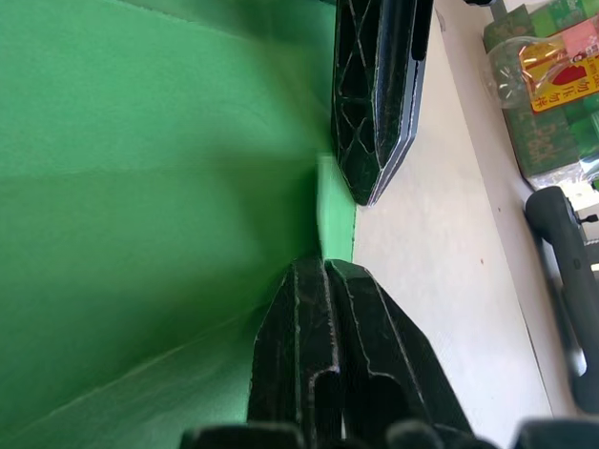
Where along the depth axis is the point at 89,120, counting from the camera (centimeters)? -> Roughly 7.7 centimeters.
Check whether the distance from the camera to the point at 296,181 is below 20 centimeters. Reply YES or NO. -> YES.
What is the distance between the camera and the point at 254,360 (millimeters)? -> Roughly 64 millimeters.
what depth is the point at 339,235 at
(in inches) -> Roughly 4.6 inches.
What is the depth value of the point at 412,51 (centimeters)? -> Roughly 10.7 centimeters.
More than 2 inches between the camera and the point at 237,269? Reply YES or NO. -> YES.
